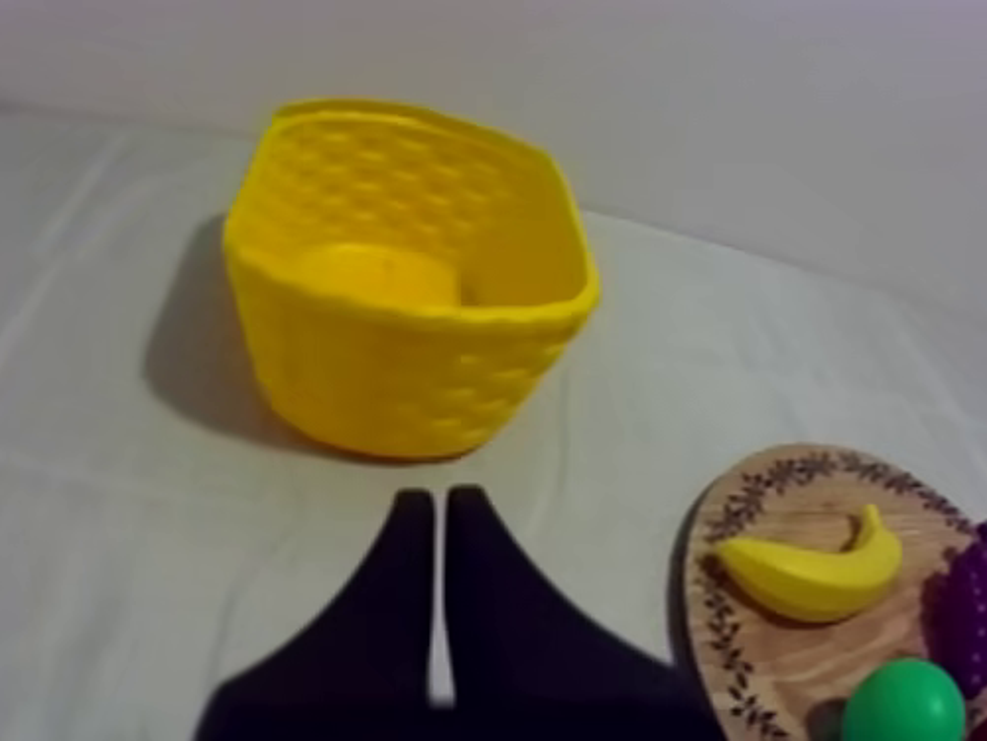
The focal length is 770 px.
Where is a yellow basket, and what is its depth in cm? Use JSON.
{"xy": [412, 270], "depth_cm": 54.9}
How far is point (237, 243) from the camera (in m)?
0.35
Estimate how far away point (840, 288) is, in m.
0.76
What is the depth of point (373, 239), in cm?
55.0
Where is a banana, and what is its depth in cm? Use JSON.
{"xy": [812, 586], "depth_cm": 36.3}
